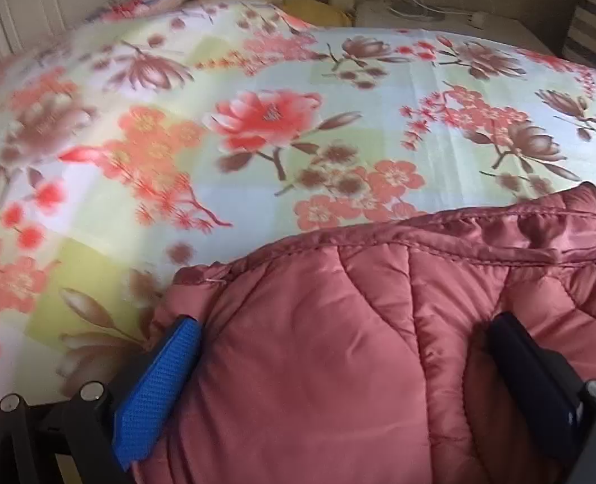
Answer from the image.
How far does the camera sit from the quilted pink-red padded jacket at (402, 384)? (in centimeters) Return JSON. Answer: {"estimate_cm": 9.2}
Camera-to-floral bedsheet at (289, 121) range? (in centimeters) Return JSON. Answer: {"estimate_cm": 22.5}
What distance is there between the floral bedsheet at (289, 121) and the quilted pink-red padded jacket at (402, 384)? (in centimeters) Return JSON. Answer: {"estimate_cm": 18.5}
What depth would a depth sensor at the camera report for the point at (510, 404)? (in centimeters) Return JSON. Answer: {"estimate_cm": 8.6}
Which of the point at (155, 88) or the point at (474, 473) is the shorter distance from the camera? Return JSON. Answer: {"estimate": "point at (474, 473)"}
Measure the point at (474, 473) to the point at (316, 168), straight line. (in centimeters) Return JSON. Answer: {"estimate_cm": 17.0}
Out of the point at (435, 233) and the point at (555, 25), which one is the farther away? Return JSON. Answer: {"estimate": "point at (555, 25)"}
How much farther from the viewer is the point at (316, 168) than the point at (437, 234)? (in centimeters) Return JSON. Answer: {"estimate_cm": 7.7}
